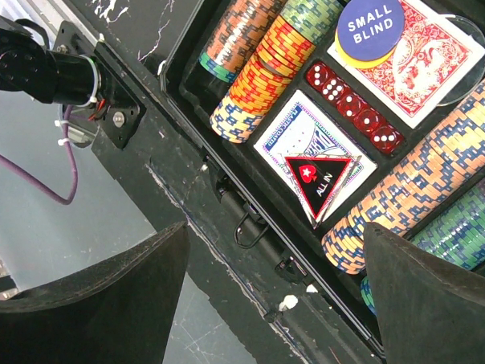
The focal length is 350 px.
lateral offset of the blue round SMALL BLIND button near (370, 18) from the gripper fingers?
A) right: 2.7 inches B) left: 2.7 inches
A)
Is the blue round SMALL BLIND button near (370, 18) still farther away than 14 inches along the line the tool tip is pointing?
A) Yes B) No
B)
